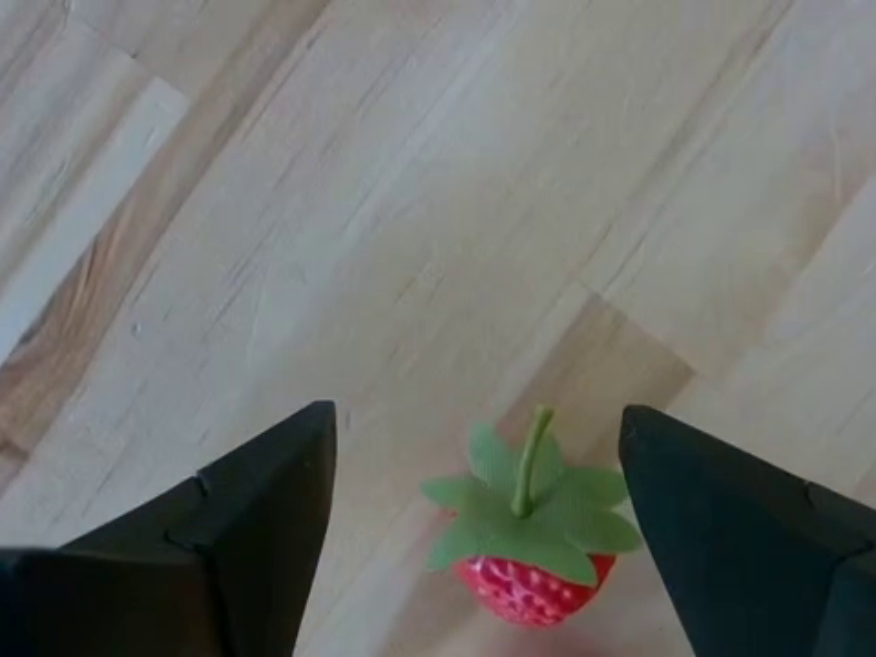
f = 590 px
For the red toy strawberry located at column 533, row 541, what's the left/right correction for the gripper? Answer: 0.013 metres right.
